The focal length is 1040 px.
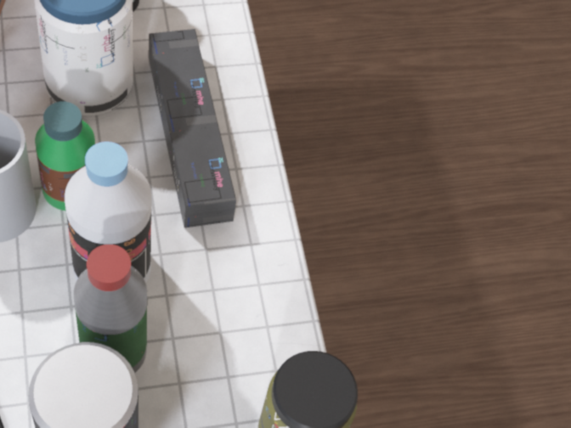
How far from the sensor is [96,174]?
0.73m

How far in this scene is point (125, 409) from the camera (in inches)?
27.66

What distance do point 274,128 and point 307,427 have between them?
1.103ft

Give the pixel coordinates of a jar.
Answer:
[310,393]

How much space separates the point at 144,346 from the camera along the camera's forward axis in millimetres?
813

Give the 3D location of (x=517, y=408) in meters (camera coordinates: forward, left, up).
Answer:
(1.844, -0.408, -0.342)

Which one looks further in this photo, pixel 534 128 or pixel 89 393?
pixel 534 128

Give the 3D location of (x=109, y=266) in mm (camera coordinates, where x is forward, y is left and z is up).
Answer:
(714, 121, -36)

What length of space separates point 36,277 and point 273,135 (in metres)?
0.25

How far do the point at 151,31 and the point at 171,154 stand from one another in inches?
6.21

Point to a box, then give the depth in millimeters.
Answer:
(191, 129), 917 millimeters

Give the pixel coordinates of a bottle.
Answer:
(112, 304)

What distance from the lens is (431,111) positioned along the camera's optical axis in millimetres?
2163

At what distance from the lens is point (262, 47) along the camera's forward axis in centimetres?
219.9

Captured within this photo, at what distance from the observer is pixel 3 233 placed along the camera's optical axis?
868 millimetres

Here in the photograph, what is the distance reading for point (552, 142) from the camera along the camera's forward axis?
2159 millimetres

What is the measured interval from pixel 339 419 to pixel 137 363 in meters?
0.18

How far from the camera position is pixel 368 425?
179.4cm
